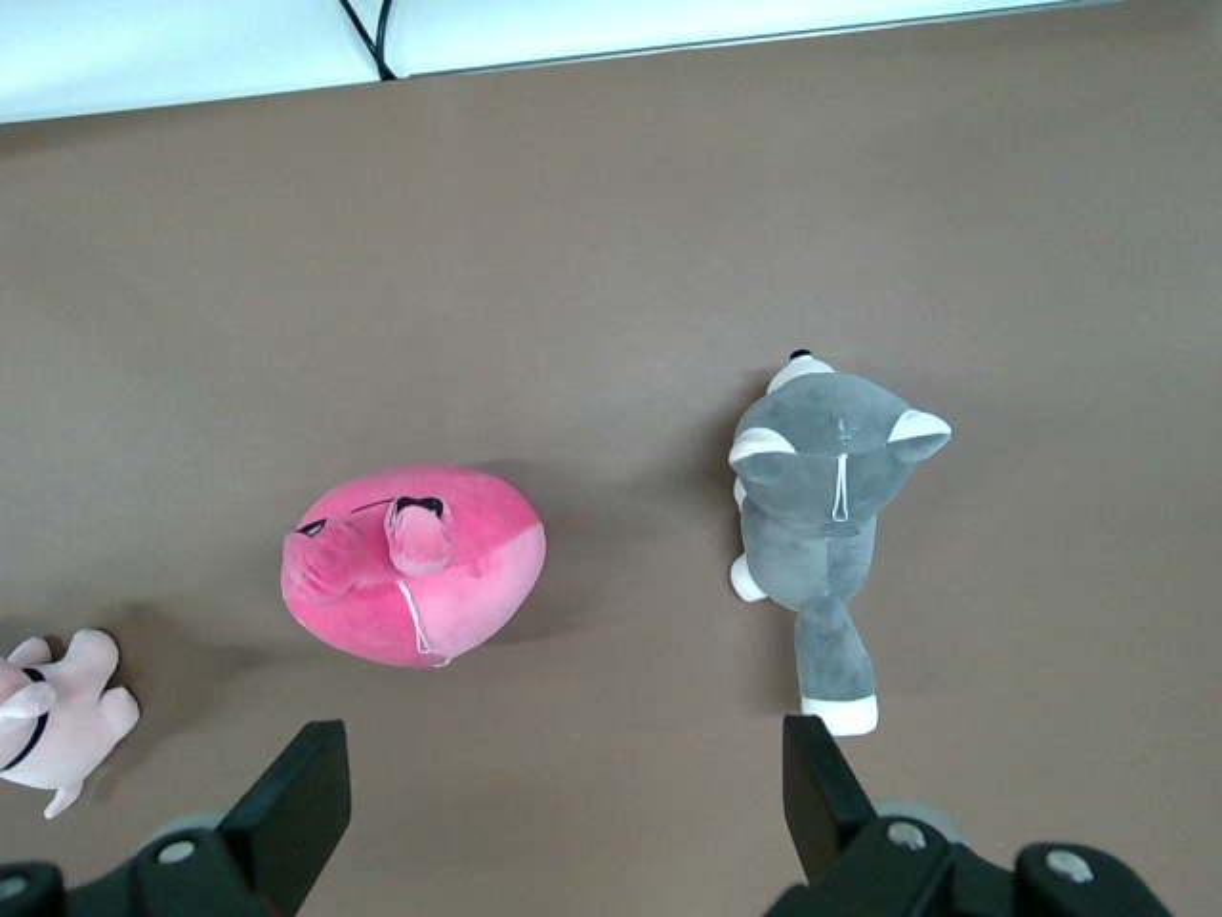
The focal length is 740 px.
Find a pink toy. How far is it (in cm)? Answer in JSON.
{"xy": [413, 562], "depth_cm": 43.4}
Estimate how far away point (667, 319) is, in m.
0.617
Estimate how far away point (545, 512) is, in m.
0.625
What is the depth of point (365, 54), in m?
0.600
